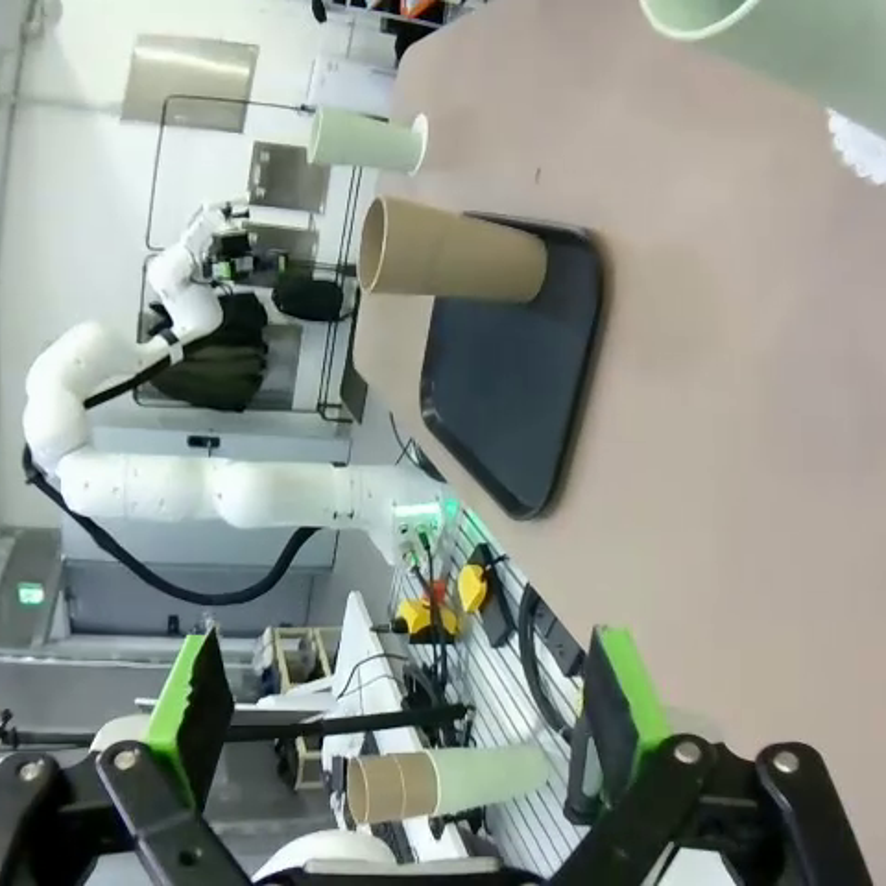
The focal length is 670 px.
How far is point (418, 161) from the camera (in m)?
0.923
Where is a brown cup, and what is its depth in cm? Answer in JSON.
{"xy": [419, 250], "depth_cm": 53.3}
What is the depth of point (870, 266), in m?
0.267
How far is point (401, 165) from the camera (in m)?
0.931
